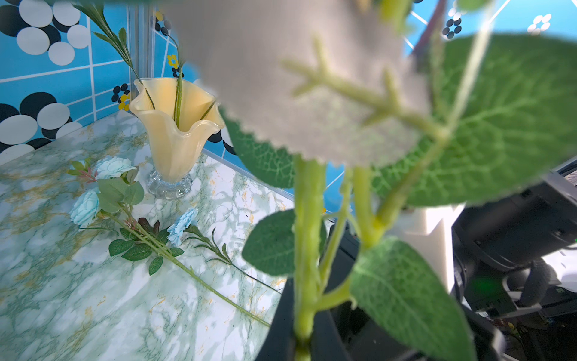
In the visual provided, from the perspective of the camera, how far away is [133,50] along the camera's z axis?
49.9 cm

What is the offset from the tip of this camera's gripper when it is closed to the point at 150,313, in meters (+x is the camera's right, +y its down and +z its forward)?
(-0.248, 0.175, 0.242)

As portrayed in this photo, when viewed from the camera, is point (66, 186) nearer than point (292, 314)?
No

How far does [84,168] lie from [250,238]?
480 millimetres

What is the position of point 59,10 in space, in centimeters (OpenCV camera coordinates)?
(-40.5, -25.0, 34.1)

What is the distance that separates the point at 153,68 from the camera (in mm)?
544

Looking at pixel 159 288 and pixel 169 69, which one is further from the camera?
pixel 169 69

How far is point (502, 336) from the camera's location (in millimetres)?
95

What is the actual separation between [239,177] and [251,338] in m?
0.377

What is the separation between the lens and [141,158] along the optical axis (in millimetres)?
500

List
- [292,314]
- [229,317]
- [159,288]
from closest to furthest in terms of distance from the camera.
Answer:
[292,314] → [159,288] → [229,317]

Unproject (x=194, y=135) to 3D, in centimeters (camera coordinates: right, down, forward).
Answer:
(-17.9, -5.5, 34.7)

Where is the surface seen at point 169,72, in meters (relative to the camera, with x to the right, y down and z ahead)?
(-0.349, -0.246, 0.547)

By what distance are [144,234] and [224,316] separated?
0.212 m

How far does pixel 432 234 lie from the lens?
3.85 inches

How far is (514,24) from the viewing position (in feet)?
1.233

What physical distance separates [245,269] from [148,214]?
0.238 metres

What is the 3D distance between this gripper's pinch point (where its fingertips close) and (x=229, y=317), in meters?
0.386

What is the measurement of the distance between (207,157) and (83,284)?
358 millimetres

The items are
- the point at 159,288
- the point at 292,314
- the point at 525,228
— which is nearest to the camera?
the point at 292,314

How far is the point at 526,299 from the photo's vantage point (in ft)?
0.539

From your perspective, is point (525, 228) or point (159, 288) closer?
point (525, 228)

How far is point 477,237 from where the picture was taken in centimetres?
14.5

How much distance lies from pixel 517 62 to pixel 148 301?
48.8 centimetres

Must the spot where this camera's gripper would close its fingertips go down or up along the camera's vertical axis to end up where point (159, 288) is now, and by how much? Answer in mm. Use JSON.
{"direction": "down", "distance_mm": 150}

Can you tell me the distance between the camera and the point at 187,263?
408 mm

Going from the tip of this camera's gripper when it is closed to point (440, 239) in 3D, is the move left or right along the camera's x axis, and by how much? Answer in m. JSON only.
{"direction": "right", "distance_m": 0.068}
